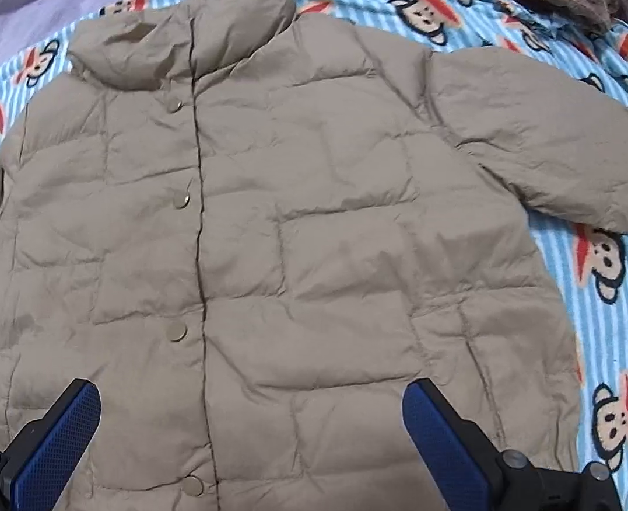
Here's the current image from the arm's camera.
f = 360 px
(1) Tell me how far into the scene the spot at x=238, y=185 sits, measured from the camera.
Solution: ~25.9 cm.
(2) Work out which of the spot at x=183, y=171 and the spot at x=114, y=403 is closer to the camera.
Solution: The spot at x=114, y=403.
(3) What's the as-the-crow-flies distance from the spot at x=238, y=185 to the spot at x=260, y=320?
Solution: ~10.2 cm.
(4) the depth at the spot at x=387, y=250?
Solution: ~22.9 cm.
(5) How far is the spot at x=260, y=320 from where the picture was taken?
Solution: ~22.4 cm.
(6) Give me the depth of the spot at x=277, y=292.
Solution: ~23.3 cm.
